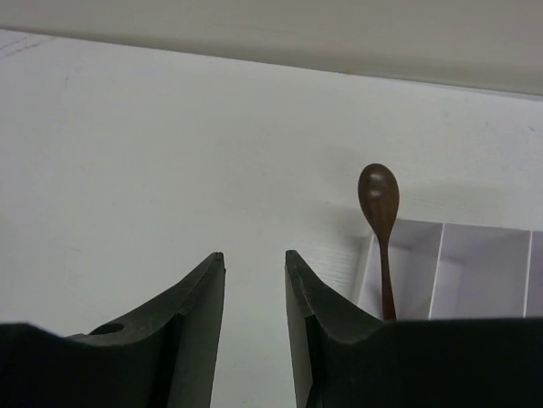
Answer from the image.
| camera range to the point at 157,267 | 0.378 meters. |
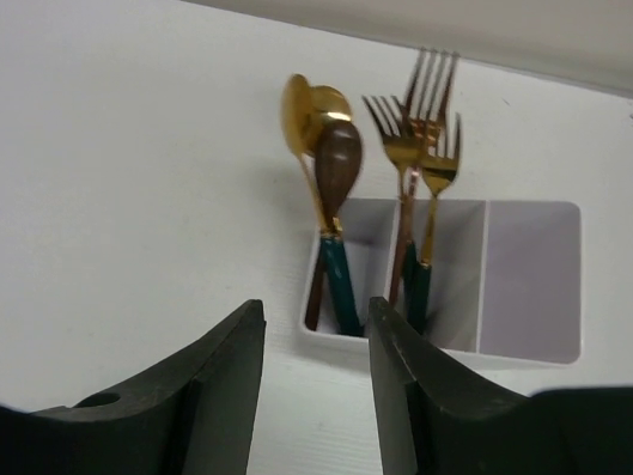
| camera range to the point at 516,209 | 0.282 meters. |
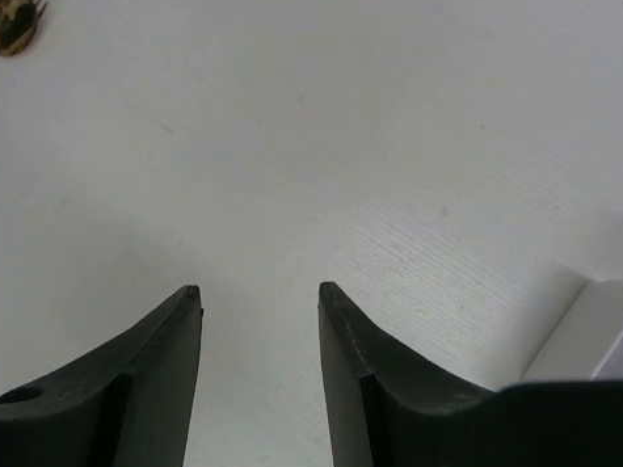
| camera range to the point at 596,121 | 0.375 meters. |
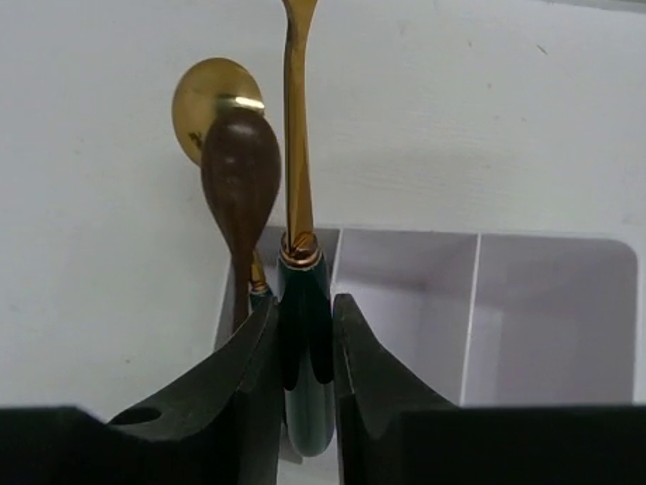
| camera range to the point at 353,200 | 0.323 meters. |
